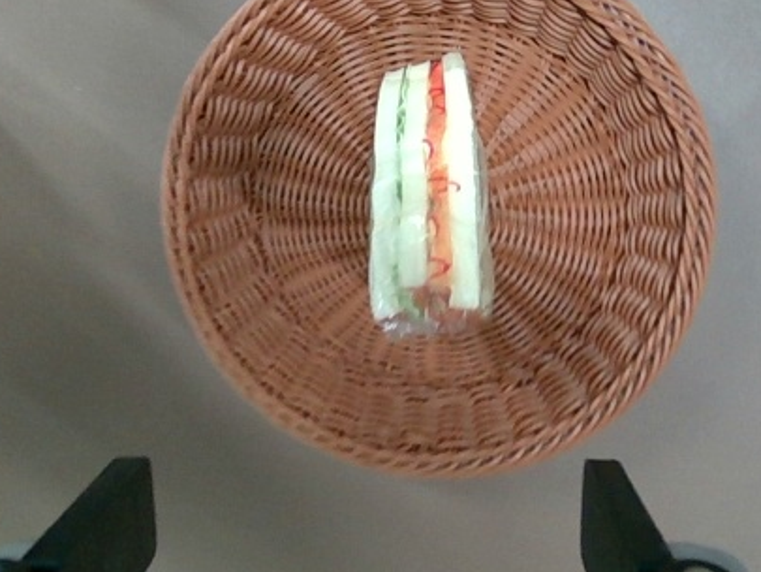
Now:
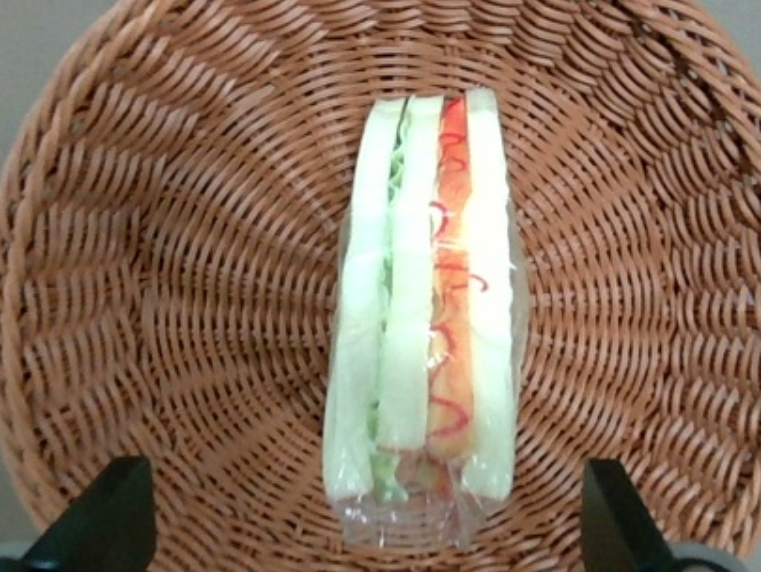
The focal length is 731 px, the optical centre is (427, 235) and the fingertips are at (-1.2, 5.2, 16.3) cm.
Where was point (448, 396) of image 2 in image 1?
[438, 256]
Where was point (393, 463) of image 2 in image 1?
[410, 296]
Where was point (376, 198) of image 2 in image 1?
[389, 142]
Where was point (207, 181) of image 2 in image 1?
[287, 146]
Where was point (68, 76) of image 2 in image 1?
[189, 98]
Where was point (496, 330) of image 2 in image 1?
[465, 214]
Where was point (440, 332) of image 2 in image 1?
[431, 219]
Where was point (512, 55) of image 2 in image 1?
[476, 19]
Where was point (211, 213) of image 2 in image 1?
[293, 166]
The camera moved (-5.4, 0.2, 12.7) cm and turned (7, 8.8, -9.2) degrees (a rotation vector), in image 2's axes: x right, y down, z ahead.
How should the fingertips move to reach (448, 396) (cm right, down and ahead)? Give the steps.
In image 1: (438, 256)
Lens distortion: small
With the camera's turn undone = (438, 256) rotated by (-7, -8.8, 9.2) degrees = (314, 339)
Parallax in x = 314 - 448 = -134 px
Pixels from centre = 314 - 427 = -113 px
Depth = (focal length * move right - pixels from centre * move ahead) / parallax = (731 * (-5.4) - (-113) * 12.7) / (-134) = (-3947.4 - (-1435.1)) / (-134) = -2512.3 / (-134) = 18.7 cm
Right of the camera = (x - centre x) * depth / focal length = (448 - 427) * 18.7 / 731 = 0.5 cm
Down from the camera = (y - centre y) * depth / focal length = (396 - 235) * 18.7 / 731 = 4.1 cm
From the fingertips = (right, down, depth) - fingertips = (0.5, 4.1, 18.7) - (-1.2, 5.2, 16.3) = (1.7, -1.1, 2.4) cm
If I closed now, would that point be between the fingertips? no
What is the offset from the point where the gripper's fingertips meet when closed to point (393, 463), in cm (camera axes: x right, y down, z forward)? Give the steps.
In image 1: (410, 296)
Lens distortion: small
With the camera's turn undone = (410, 296) rotated by (-7, -8.8, 9.2) degrees = (278, 376)
Parallax in x = 278 - 393 = -115 px
Pixels from centre = 278 - 427 = -149 px
Depth = (focal length * move right - pixels from centre * move ahead) / parallax = (731 * (-5.4) - (-149) * 12.7) / (-115) = (-3947.4 - (-1892.3)) / (-115) = -2055.1 / (-115) = 17.9 cm
Right of the camera = (x - centre x) * depth / focal length = (393 - 427) * 17.9 / 731 = -0.8 cm
Down from the camera = (y - centre y) * depth / focal length = (463 - 235) * 17.9 / 731 = 5.6 cm
From the fingertips = (right, down, depth) - fingertips = (-0.8, 5.6, 17.9) - (-1.2, 5.2, 16.3) = (0.4, 0.4, 1.6) cm
If I closed now, would that point be between the fingertips? maybe
